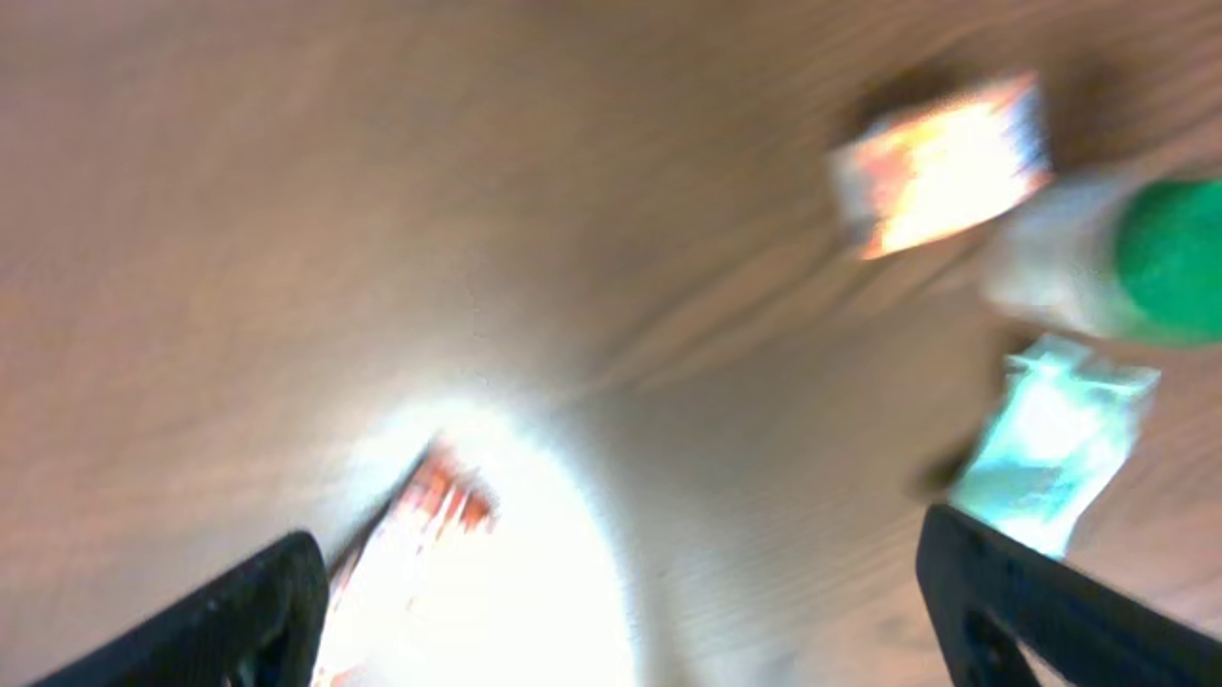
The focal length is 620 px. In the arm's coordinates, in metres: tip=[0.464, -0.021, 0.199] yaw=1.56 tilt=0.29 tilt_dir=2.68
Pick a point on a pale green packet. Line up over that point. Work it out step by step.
Pale green packet: at (1058, 441)
Going straight down, the gripper lands at: (551, 341)
Error right in the picture ≈ 0.254 m
Error up in the picture ≈ -0.051 m
Picture right, in the arm's axes = (cos(yaw), sin(yaw)) = (cos(1.56), sin(1.56)) = (0.011, 1.000)
Picture up, in the arm's axes = (-sin(yaw), cos(yaw)) = (-1.000, 0.011)
Move = error right × picture right + error up × picture up = 0.254 × (0.011, 1.000) + (-0.051) × (-1.000, 0.011) = (0.054, 0.253) m
New position = tip + move = (0.464, -0.021) + (0.054, 0.253) = (0.518, 0.232) m
Distance to move = √(0.054² + 0.253²) = 0.259 m
Lined up already (within 0.02 m)? 0.259 ≥ 0.02, so no
